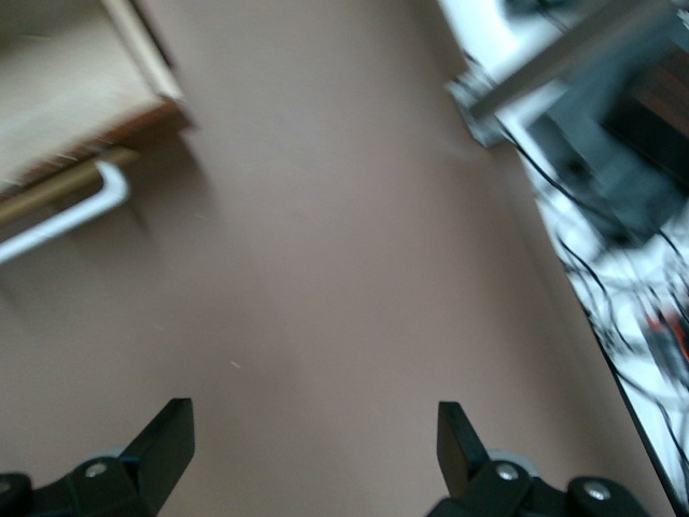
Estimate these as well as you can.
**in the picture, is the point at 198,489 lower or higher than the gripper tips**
The point at 198,489 is lower in the picture.

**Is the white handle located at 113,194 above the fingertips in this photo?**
Yes.

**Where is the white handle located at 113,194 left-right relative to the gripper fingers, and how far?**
I need to move sideways to line up with the white handle located at 113,194, and the move is 18.7 centimetres left.

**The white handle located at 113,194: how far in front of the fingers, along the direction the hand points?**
Measured along the approach axis, the fingertips are short of the white handle located at 113,194 by 20.3 centimetres.

